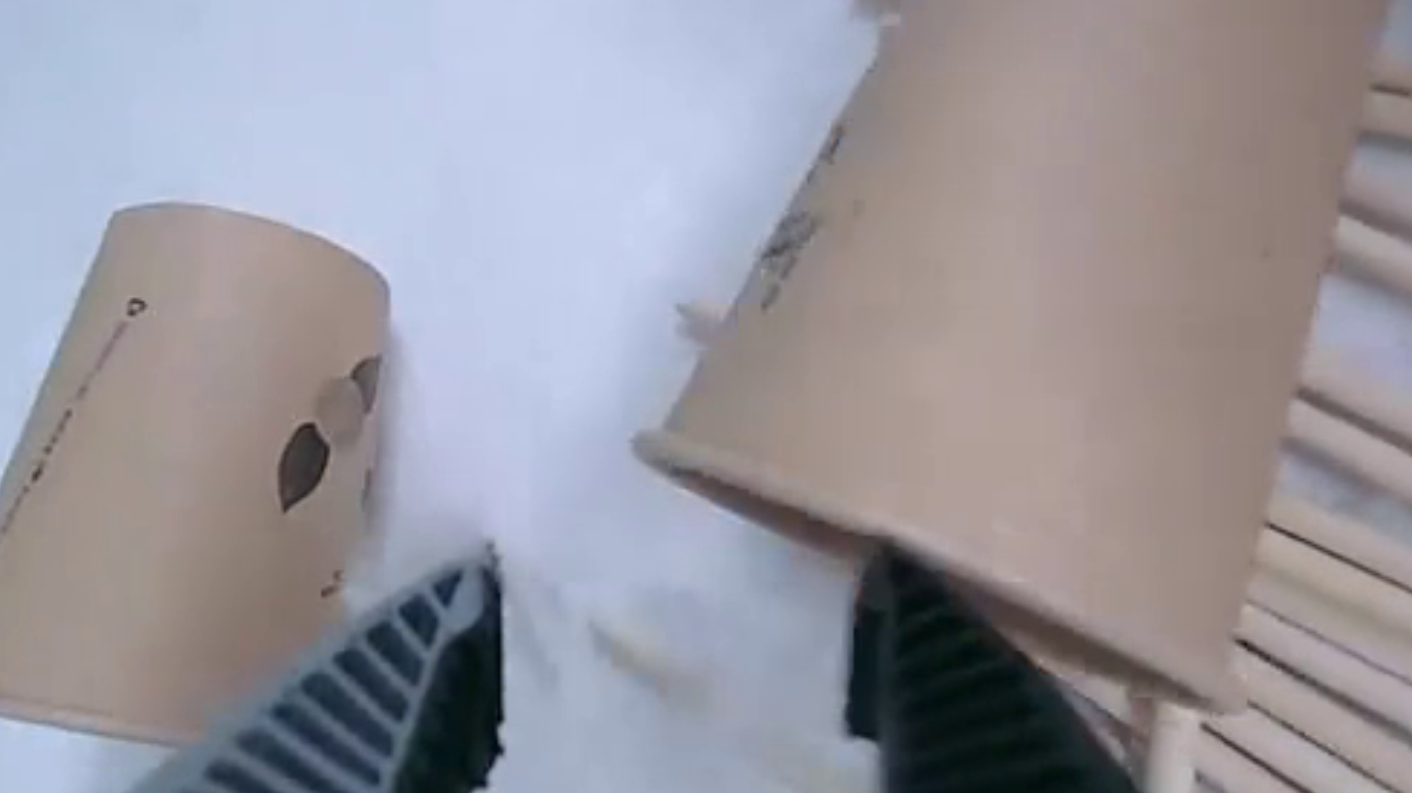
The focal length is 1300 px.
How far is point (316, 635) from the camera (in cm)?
21.1
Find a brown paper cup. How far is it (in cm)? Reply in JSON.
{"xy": [175, 525], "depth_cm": 20.0}
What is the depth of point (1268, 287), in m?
0.129
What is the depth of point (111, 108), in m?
0.313
